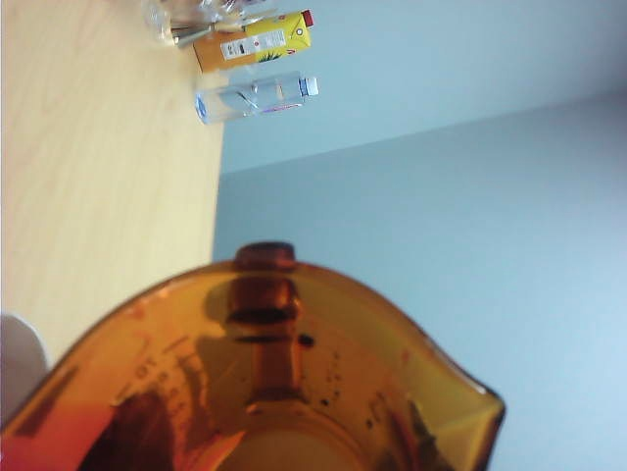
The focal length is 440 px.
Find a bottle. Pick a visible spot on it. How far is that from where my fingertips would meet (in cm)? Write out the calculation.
Where the fingertips would meet: pixel (277, 407), depth ≈ 9.6 cm
Bottle: pixel (279, 92), depth ≈ 82.8 cm
Forward = object depth - fingertip depth = 82.8 - 9.6 = 73.2 cm
Right of the fingertips ≈ -6.4 cm
Down from the fingertips ≈ -29.9 cm
Distance = sqrt(forward^2 + right^2 + down^2) = sqrt(73.2^2 + (-6.4)^2 + (-29.9)^2) = 79.3 cm
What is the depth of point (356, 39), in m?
2.079
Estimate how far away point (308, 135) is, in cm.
249.6
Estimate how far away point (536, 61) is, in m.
2.200
